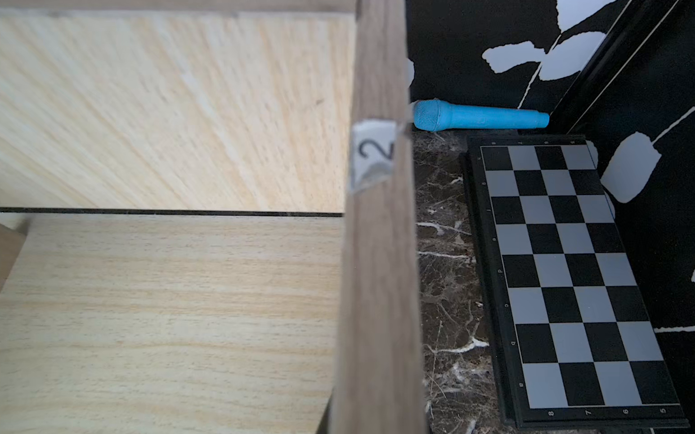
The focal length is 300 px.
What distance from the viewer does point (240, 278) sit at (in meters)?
0.172

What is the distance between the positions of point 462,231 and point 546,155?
6.39 inches

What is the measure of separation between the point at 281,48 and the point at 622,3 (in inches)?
19.15

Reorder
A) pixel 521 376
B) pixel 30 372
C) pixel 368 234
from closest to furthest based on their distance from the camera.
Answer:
1. pixel 368 234
2. pixel 30 372
3. pixel 521 376

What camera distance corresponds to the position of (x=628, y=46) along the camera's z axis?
0.364 metres

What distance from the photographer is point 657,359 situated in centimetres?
30.7

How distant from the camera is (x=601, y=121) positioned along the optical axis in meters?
0.426

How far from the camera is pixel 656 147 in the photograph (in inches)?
13.47

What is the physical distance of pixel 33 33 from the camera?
0.282 ft

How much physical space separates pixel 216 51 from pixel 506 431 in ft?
1.385

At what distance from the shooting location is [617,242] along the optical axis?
14.28 inches

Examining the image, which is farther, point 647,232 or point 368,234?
point 647,232

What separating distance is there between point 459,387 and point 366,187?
0.368 m

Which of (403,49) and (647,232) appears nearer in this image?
(403,49)

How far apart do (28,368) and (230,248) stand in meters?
0.100

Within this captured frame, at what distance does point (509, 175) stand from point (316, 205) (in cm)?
36.4

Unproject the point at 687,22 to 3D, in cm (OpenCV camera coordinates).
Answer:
(37.0, -19.8, 30.3)

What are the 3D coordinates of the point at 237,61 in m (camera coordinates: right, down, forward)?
(-0.030, -0.040, 0.087)

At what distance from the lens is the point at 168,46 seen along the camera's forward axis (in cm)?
8.5

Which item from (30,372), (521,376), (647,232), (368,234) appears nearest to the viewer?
(368,234)

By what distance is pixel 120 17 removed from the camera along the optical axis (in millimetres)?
81

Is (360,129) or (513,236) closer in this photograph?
(360,129)

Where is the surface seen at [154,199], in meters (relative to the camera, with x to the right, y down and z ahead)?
(-0.089, -0.008, 0.150)
